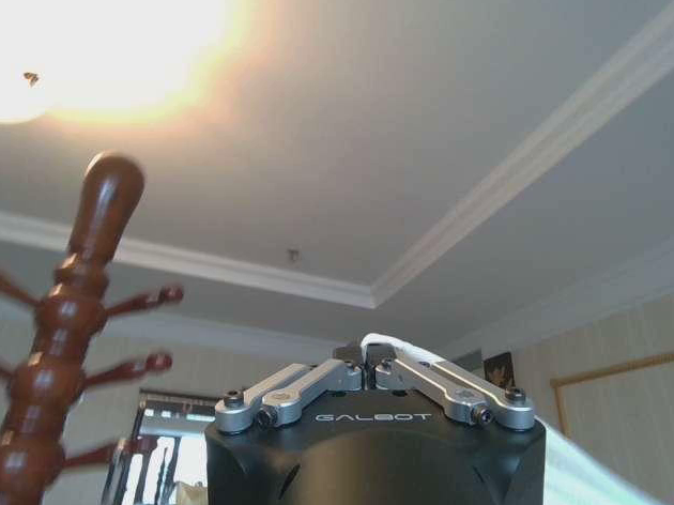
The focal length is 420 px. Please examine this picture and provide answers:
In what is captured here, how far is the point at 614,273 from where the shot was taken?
7.804 ft

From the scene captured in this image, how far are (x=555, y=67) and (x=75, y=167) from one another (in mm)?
2091

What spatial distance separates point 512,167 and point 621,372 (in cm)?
135.2

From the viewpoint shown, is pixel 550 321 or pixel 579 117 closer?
pixel 579 117

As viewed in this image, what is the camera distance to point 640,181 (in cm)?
173.7

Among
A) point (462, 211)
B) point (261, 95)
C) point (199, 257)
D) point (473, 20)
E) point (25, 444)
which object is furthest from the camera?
point (199, 257)

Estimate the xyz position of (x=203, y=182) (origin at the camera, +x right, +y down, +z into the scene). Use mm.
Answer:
(-651, -342, 2063)

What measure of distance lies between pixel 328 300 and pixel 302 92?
1.696 m

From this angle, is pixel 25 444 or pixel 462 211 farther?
pixel 462 211

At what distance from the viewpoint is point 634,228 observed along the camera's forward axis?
2.032 metres

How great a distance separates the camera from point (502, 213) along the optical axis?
1.962 meters

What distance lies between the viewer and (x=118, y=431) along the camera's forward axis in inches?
120.20

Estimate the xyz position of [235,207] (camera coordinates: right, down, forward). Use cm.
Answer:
(-53.5, -24.0, 223.8)

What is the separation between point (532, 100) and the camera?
1558 millimetres

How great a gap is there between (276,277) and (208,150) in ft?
3.956

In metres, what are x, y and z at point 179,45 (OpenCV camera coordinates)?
(-0.522, -0.685, 1.394)

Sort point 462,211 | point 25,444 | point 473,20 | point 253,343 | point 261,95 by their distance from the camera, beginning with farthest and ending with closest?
point 253,343 > point 462,211 > point 261,95 > point 473,20 > point 25,444

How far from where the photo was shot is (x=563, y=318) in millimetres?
2675

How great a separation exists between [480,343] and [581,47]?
2.491m

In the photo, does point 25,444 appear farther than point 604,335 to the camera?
No

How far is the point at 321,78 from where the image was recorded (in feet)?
4.969

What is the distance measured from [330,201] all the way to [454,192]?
617 millimetres

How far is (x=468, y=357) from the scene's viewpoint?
351.3cm
